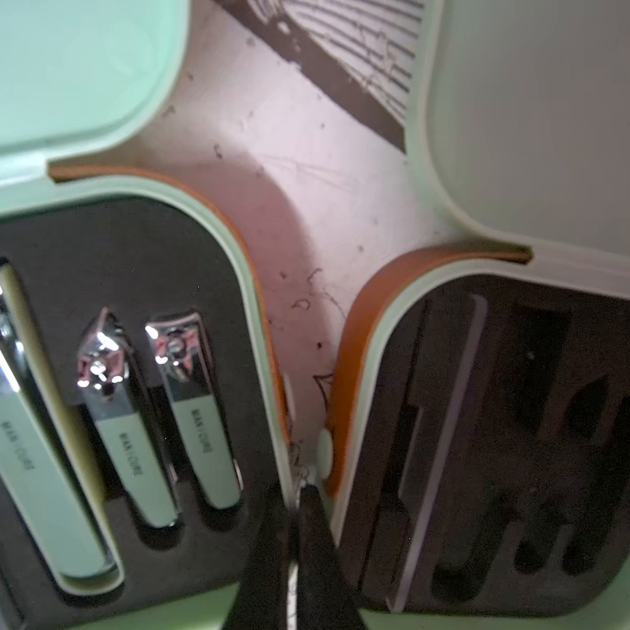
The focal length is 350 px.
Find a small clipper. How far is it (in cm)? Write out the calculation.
Position in the image: (178, 346)
Edges: (172, 320), (219, 509)
Size in the image = sqrt((219 - 172)^2 + (509 - 320)^2) = 195 px
Physical size ≈ 4.9 cm
Distance = focal length * physical size / size in the image = 350 * 4.9 / 195 = 8.8 cm
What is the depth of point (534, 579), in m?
0.112
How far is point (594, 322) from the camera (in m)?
0.091
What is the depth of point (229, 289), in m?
0.080
